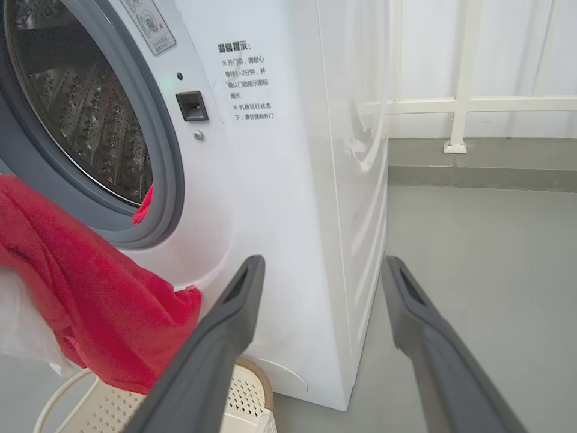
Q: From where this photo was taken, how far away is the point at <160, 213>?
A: The depth is 338 millimetres.
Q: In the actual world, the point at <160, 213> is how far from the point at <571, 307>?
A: ~772 millimetres
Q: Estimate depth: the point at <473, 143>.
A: Estimated at 1091 millimetres.
